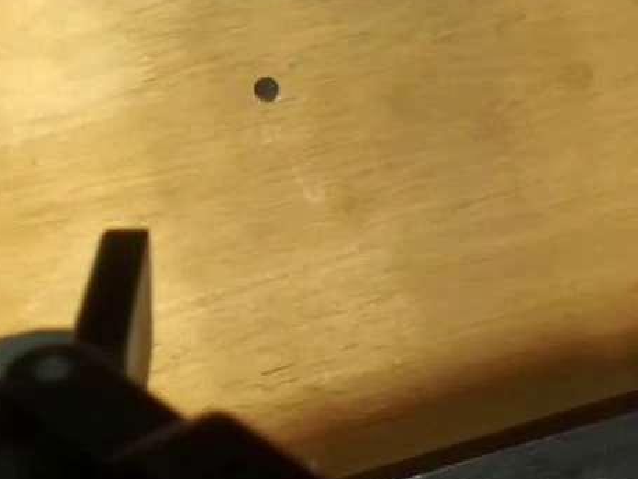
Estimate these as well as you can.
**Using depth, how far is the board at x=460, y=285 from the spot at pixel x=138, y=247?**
It comes to 0.269 m.

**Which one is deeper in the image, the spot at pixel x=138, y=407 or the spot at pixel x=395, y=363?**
The spot at pixel x=395, y=363 is the farther one.

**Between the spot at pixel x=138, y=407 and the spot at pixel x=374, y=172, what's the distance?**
Roughly 0.287 m.

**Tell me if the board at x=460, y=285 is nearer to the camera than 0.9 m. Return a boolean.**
True

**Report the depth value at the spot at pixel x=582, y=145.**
Approximately 0.390 m.

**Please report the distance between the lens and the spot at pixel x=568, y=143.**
Roughly 0.389 m from the viewpoint.

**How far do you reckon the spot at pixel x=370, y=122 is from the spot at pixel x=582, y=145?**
Estimated: 0.080 m.

